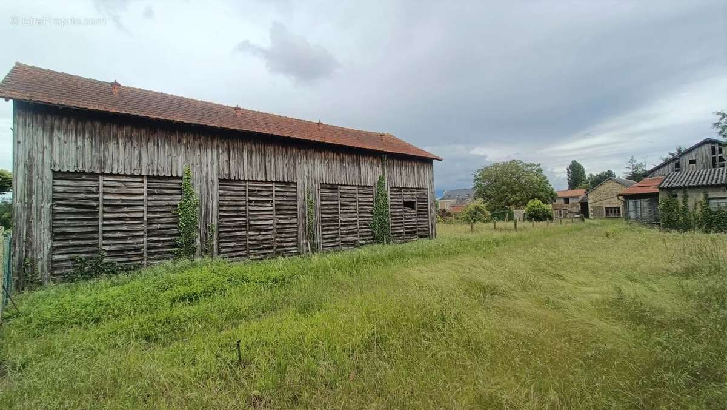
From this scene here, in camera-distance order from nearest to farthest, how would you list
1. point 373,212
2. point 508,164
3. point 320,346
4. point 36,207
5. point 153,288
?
1. point 320,346
2. point 153,288
3. point 36,207
4. point 373,212
5. point 508,164

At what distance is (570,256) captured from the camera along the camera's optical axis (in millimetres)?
8477

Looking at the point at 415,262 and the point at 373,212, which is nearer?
the point at 415,262

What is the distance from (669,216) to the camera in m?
19.6

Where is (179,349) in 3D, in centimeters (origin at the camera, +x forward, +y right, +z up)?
(366, -226, -177)

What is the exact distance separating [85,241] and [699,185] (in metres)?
30.1

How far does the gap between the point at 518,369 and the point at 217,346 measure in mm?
3427

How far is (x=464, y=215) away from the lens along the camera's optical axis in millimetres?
34031

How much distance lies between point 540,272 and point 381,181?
8.95m

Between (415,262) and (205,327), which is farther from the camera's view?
(415,262)

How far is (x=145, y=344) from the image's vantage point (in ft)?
13.0

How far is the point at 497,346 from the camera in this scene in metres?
3.40

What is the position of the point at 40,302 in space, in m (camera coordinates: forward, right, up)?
(5.62, -6.09, -1.85)

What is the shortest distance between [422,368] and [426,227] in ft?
45.5

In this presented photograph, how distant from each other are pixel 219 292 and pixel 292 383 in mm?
4050

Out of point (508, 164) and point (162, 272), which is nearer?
point (162, 272)

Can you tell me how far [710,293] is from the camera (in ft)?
14.3

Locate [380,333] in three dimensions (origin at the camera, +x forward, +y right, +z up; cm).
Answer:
(388, 22, -167)

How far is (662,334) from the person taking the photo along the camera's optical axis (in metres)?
3.44

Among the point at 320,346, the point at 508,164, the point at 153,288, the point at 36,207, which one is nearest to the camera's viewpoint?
the point at 320,346

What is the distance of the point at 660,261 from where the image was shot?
24.2ft

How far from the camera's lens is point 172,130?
31.4 ft

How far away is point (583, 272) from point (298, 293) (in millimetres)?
6151
